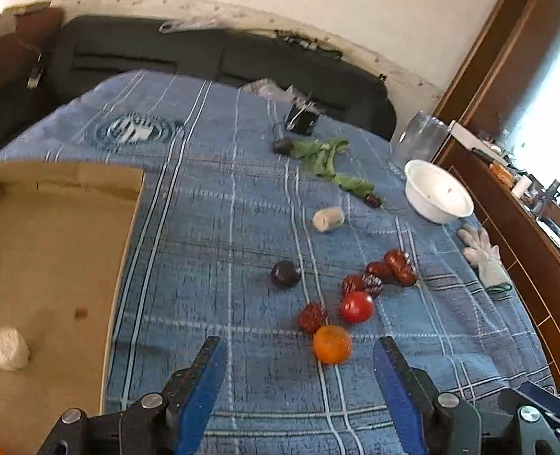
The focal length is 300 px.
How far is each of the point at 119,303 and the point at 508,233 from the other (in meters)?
0.950

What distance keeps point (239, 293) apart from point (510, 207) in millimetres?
882

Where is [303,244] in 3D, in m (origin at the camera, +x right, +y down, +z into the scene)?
(0.026, 0.018, 0.314)

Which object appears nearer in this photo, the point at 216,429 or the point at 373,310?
the point at 216,429

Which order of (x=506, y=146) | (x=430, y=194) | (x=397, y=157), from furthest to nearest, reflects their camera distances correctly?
(x=506, y=146)
(x=397, y=157)
(x=430, y=194)

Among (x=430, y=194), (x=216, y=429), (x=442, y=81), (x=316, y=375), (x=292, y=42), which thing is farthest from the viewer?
(x=442, y=81)

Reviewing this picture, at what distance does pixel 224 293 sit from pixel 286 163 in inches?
10.25

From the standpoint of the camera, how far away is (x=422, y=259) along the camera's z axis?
35.8 cm

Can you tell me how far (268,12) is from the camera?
3.981 feet

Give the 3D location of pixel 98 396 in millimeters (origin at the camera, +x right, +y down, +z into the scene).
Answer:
(-114, 97, 132)

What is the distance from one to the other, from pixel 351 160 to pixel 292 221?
0.270 m

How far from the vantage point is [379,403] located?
0.640ft

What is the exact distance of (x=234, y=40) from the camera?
1148 millimetres

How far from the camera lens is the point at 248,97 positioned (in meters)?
0.633

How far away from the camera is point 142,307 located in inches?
7.79

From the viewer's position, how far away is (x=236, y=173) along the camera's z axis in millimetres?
365

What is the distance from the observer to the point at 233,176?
35.9 centimetres

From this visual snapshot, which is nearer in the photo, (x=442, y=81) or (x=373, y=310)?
(x=373, y=310)

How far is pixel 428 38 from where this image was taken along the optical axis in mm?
1239

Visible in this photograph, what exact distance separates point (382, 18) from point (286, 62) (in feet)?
2.018

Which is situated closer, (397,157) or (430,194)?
(430,194)

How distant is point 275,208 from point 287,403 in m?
0.217

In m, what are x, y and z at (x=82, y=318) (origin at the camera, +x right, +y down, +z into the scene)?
(-0.141, 0.058, 0.166)
